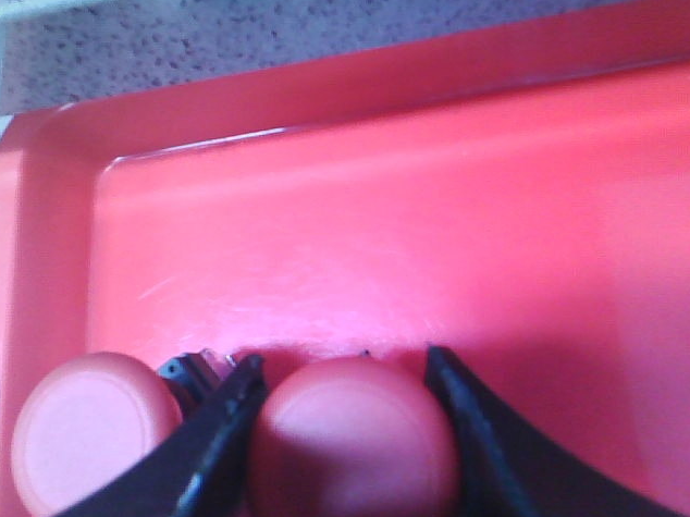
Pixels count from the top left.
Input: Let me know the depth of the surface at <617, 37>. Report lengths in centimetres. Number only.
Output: 17.3
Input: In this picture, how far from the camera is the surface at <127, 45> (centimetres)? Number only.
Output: 14.6
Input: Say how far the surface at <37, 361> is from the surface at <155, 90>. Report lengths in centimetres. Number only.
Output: 10.4
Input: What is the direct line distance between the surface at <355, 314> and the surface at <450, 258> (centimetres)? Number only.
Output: 3.8
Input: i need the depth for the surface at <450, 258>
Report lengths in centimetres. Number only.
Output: 18.5
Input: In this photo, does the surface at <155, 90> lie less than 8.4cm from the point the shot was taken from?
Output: No.
